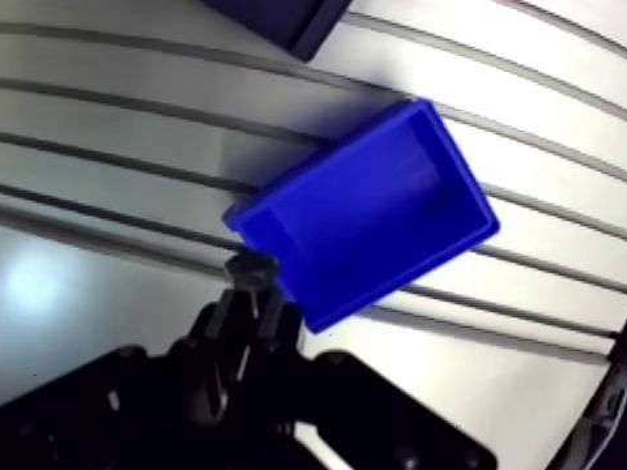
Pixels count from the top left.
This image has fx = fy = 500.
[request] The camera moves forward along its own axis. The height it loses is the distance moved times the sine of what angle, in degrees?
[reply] 71 deg.
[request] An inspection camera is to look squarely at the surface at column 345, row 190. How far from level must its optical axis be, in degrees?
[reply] 88 deg.
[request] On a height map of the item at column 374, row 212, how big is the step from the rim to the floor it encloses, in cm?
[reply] 7.1 cm.
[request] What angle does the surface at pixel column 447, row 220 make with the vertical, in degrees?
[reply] 4 deg.
